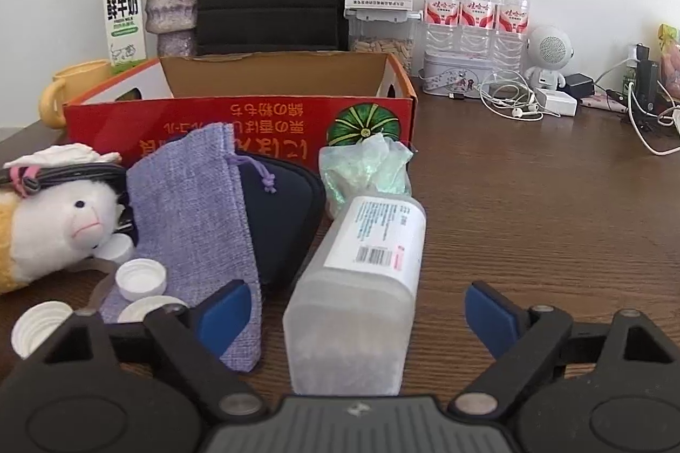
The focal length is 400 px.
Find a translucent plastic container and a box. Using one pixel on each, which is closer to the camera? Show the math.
Translucent plastic container: pixel (348, 316), depth ≈ 12.6 cm
Box: pixel (289, 104), depth ≈ 30.8 cm
Depths: 12.6 < 30.8
Answer: translucent plastic container
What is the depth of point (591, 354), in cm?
7.9
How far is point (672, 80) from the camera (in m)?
0.592
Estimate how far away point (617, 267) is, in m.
0.242
